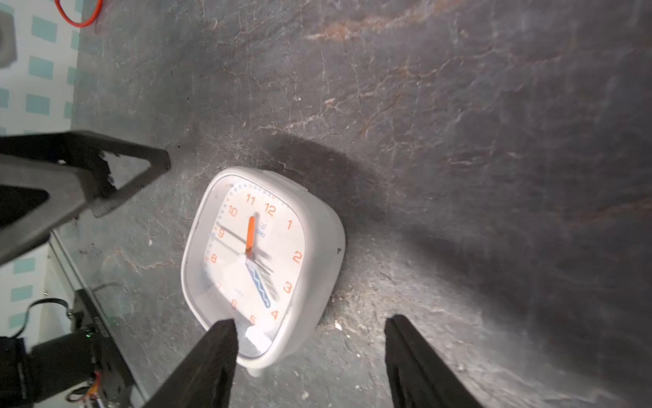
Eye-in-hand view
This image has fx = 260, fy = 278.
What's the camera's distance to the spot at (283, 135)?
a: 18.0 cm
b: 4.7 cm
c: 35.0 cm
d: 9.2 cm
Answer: a: 18.0 cm
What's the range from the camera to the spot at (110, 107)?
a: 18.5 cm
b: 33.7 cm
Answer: b: 33.7 cm
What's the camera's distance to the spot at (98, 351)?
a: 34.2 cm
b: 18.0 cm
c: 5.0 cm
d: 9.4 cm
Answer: a: 34.2 cm
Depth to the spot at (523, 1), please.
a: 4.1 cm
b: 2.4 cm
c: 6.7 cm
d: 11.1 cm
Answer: d: 11.1 cm
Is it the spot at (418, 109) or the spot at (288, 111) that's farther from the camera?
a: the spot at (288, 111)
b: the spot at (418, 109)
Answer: a: the spot at (288, 111)
